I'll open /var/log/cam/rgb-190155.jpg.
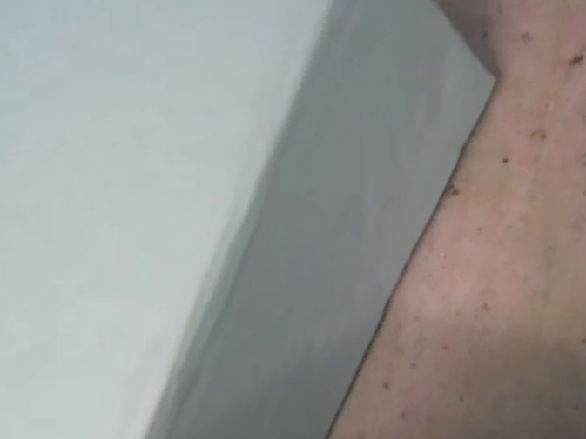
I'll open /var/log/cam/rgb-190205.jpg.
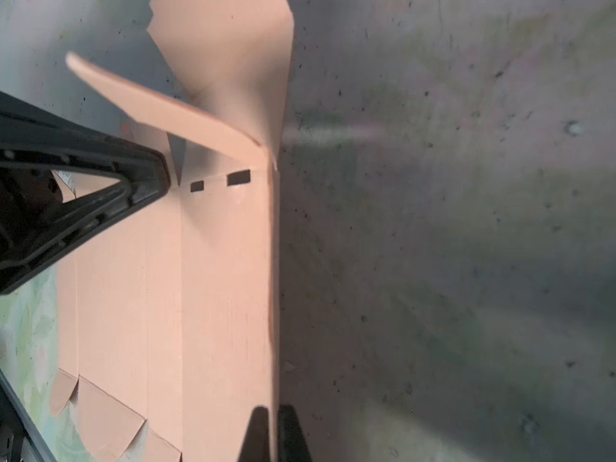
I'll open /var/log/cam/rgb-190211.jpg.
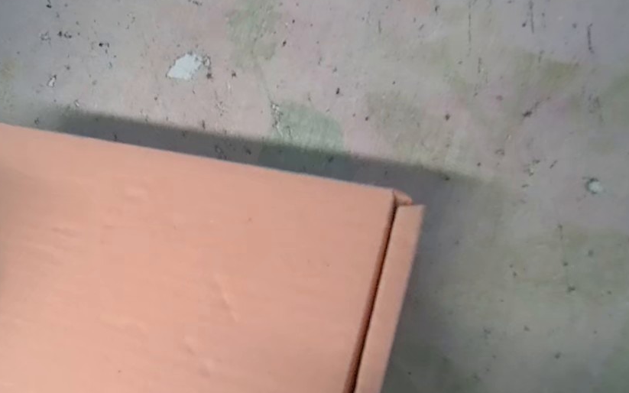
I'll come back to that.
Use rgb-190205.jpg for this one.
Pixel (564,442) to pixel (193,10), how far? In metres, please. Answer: 0.189 meters
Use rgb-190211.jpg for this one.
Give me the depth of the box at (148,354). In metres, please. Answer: 0.129 meters
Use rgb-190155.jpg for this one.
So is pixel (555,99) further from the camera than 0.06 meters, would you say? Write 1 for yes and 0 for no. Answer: 1
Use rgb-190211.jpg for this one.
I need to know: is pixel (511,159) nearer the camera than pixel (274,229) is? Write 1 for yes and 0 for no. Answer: 0
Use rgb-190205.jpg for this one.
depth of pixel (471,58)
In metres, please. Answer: 0.129 meters
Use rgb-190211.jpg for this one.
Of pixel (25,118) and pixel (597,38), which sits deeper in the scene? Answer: pixel (25,118)
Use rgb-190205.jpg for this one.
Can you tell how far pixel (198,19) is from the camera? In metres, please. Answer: 0.129 meters
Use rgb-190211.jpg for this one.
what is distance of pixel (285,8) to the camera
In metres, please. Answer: 0.211 meters
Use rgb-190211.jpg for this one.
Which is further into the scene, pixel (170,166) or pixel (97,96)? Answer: pixel (97,96)
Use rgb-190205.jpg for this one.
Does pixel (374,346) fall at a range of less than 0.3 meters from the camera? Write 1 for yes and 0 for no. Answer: 1
